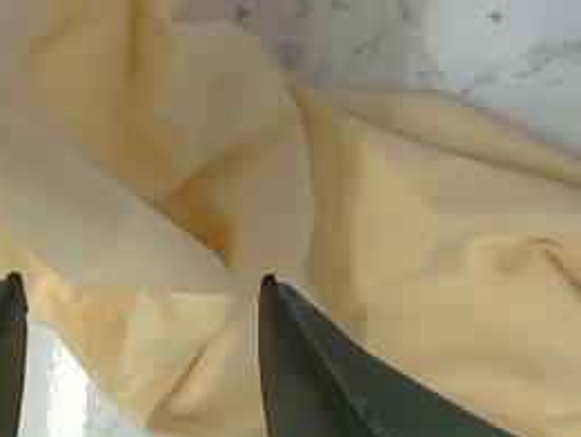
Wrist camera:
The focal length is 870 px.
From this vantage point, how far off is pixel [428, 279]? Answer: roughly 0.392 m
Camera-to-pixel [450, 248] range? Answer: roughly 0.386 m
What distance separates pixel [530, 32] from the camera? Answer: roughly 0.423 m
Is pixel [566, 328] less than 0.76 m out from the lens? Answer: yes
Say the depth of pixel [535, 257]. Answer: roughly 0.399 m
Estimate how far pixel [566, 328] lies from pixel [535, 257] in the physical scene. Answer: roughly 0.039 m
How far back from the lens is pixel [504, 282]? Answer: roughly 0.406 m
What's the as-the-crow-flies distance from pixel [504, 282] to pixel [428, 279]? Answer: roughly 0.038 m
